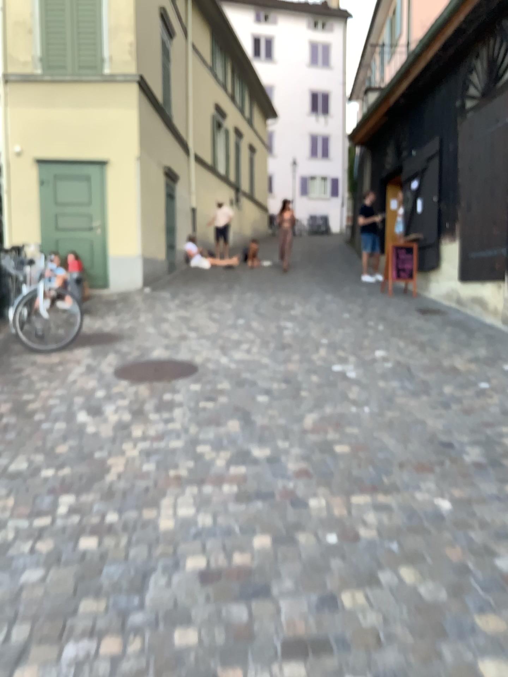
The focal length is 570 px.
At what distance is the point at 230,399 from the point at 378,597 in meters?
2.44

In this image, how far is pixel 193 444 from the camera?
3.48 m

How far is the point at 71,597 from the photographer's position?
2061 millimetres

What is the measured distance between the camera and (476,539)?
244 centimetres

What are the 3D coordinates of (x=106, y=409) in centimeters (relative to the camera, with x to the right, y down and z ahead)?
(-105, 56, 410)

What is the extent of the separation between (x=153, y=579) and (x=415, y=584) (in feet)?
3.22

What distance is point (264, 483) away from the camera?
2.94m

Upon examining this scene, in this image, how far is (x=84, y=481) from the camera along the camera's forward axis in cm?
298

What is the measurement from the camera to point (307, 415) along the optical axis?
158 inches

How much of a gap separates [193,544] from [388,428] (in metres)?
1.81

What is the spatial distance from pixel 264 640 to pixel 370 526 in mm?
850

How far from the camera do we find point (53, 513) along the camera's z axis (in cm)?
266

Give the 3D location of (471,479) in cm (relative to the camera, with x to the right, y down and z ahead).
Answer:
(115, 78, 302)

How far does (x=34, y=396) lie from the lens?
437cm

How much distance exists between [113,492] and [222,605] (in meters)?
1.04

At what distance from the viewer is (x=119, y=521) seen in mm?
2582

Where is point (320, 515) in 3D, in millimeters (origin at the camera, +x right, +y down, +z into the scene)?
(307, 845, 2621)
